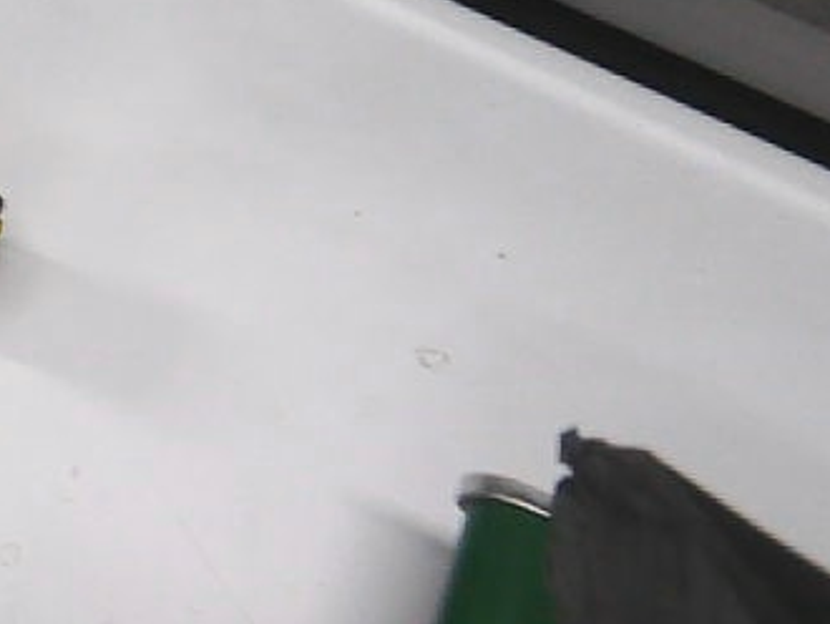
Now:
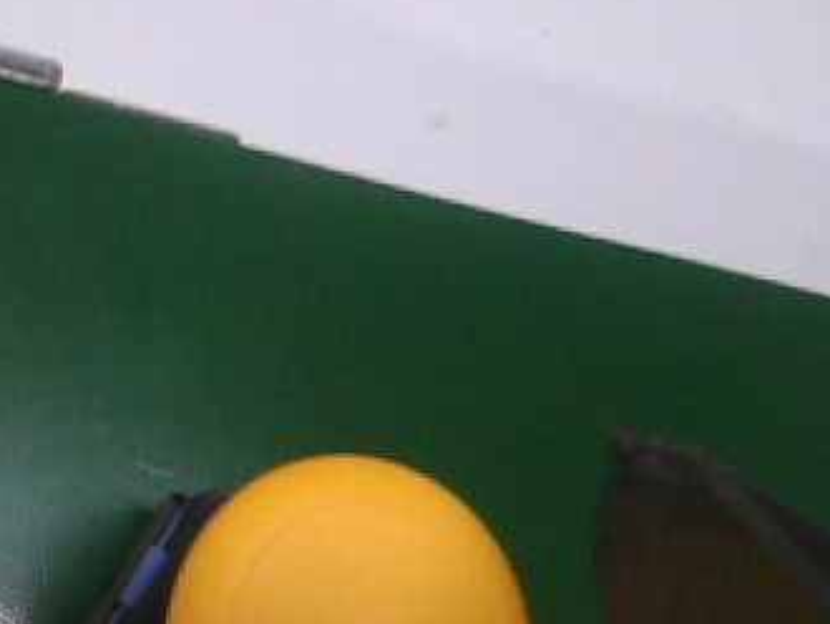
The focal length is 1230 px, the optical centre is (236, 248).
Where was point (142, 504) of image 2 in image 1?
out of view
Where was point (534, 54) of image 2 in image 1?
out of view
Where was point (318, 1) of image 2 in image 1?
out of view
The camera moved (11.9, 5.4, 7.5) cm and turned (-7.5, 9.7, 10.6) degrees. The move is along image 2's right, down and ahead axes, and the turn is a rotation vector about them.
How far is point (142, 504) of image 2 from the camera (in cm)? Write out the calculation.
Same point in image 1: out of view, so can't triangulate
Depth by eye ≈ 19.5 cm
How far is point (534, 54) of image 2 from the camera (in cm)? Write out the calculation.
Same point in image 1: out of view, so can't triangulate
Depth by eye ≈ 32.0 cm
